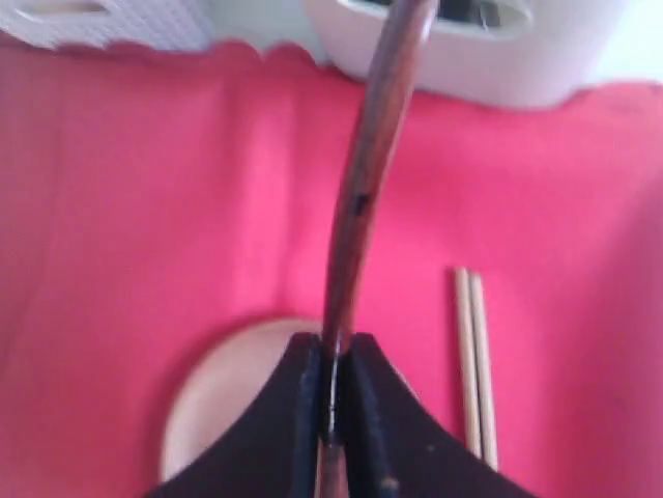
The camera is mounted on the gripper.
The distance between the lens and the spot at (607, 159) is 270mm.
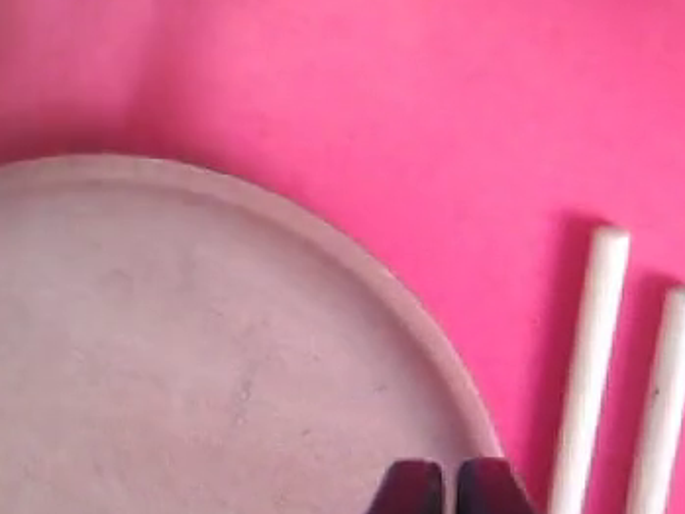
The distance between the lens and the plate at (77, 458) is 197mm.
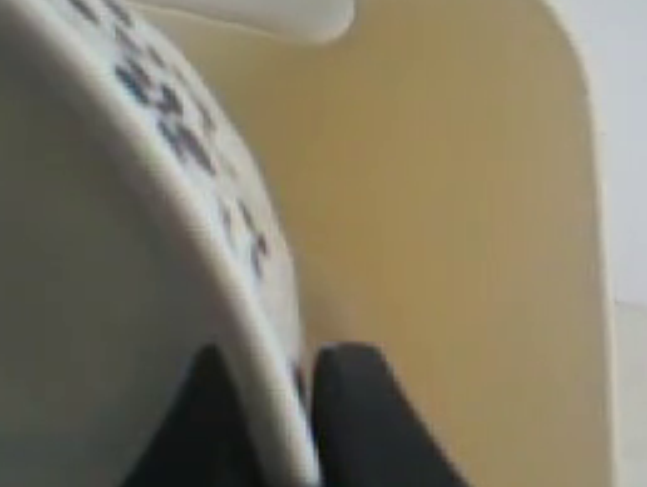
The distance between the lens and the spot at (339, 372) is 111mm.
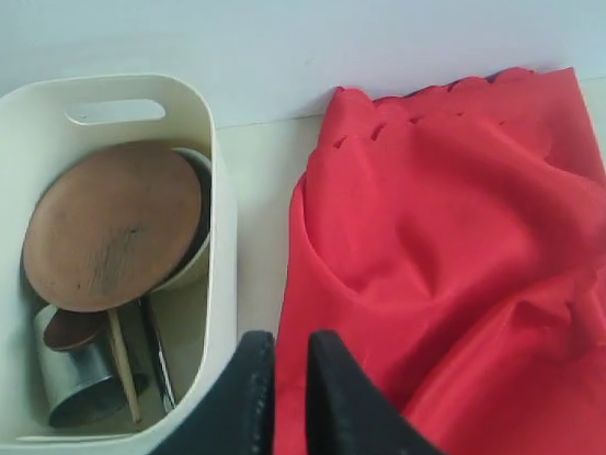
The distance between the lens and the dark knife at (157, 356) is 421mm.
